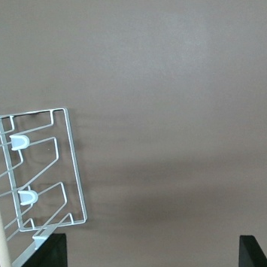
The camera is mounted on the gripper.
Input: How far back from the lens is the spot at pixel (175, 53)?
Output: 529mm.
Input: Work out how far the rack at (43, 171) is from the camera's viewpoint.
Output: 580mm.
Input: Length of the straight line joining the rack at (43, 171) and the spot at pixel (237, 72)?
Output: 410mm.
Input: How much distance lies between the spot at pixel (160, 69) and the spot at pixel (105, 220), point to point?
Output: 313mm.
